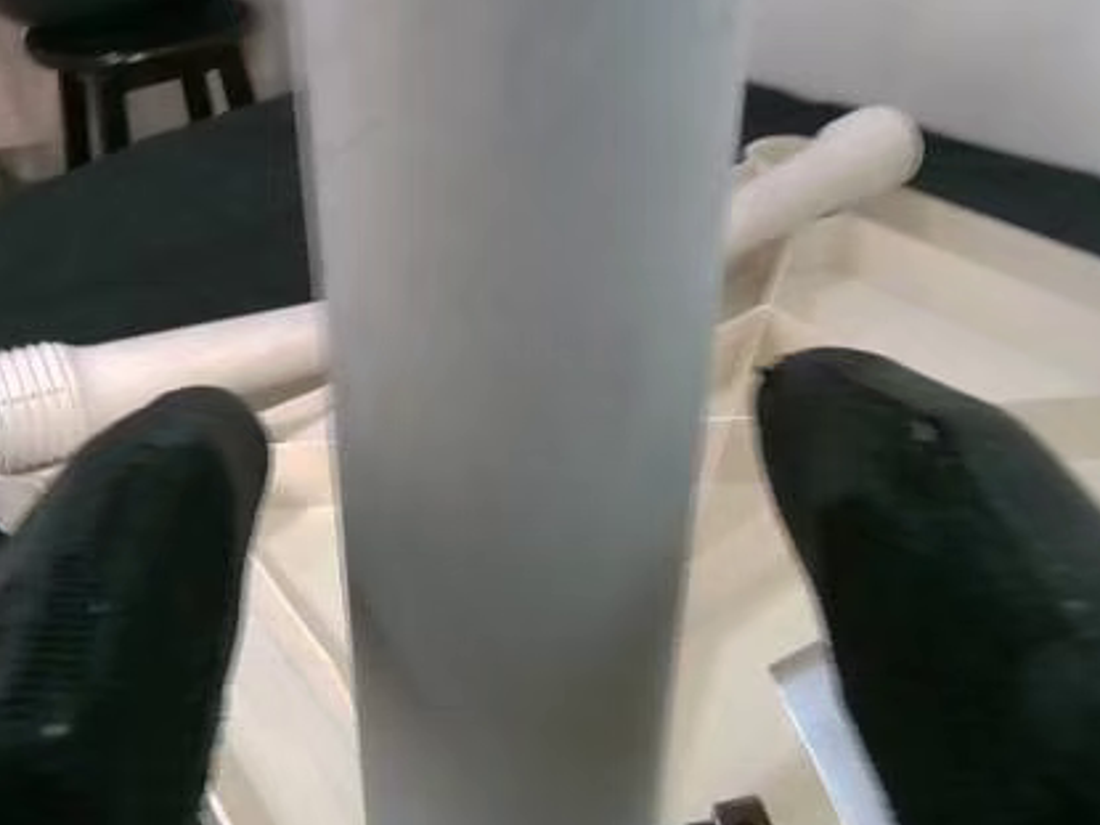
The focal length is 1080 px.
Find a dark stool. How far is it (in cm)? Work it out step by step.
Pixel: (184, 41)
Endpoints: (62, 95), (249, 29)
Apparent span = √((249 - 62)² + (95 - 29)²) = 198 px
Physical span ≈ 20.3 cm
Depth = focal length × physical span / apparent span = 1080 × 20.3 / 198 = 110.7 cm
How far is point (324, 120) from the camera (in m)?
0.080
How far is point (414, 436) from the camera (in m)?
0.084
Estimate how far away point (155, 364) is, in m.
0.402
